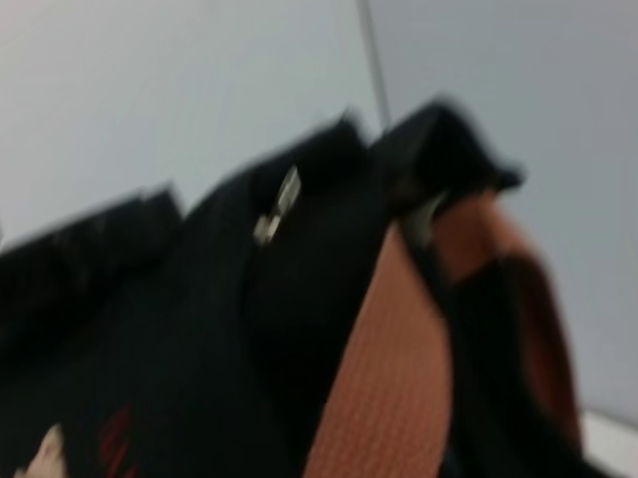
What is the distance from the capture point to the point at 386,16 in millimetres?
773

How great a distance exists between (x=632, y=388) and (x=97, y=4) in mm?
566

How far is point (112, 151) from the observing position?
0.74 metres

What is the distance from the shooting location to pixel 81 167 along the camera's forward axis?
0.74 metres

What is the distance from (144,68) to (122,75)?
22 millimetres

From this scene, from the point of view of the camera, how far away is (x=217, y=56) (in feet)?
2.53

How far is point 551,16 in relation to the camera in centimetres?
57.0

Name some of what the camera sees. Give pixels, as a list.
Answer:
- orange handle [379, 411]

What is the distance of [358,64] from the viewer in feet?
2.70

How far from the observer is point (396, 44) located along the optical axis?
2.523 feet

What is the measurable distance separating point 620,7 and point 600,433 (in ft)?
1.15

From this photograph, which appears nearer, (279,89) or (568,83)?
(568,83)

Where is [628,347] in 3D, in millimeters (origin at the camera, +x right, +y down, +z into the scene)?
(238, 84, 617)

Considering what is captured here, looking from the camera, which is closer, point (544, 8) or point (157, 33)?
point (544, 8)

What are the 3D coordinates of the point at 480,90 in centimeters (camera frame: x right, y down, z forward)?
(13.7, -12.6, 67.3)

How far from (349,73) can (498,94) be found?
0.692ft

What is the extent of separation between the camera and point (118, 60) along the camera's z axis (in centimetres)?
74.1
